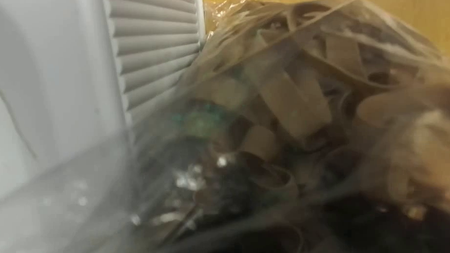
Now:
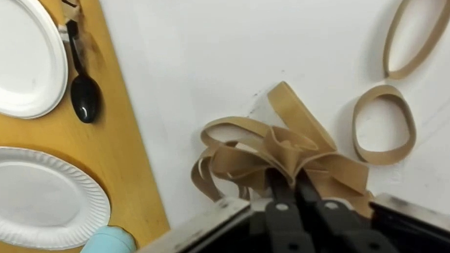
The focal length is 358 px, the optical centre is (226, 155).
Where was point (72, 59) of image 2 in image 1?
out of view
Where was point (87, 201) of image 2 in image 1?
out of view
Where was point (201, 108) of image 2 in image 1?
out of view
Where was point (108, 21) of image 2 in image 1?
out of view
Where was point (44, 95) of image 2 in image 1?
out of view
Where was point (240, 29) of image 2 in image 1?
out of view
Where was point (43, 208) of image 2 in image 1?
out of view
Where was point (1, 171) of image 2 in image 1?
out of view
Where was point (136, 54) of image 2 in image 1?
out of view
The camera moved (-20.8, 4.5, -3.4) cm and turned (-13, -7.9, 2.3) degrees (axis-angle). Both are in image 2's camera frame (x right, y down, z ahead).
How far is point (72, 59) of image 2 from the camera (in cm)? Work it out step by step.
Match in image 1: out of view, so can't triangulate
Depth ≈ 41.2 cm
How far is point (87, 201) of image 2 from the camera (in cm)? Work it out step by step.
Match in image 1: out of view, so can't triangulate
Depth ≈ 51.9 cm
